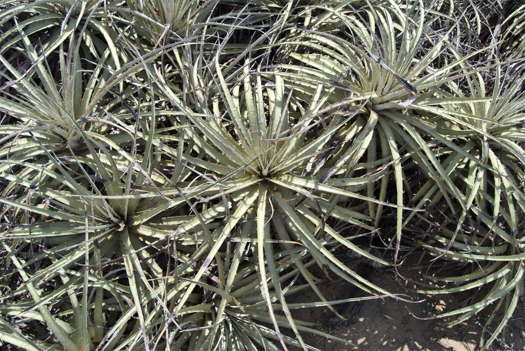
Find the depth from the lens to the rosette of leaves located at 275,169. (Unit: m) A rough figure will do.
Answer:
About 1.47 m.
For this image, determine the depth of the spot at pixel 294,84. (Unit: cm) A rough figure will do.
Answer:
About 158 cm.
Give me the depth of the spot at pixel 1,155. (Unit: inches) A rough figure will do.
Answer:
About 60 in.
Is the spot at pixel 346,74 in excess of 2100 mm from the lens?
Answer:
Nope.
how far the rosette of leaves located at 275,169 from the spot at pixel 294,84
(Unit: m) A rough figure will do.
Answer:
About 0.28 m.
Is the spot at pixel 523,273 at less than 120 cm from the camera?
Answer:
Nope.
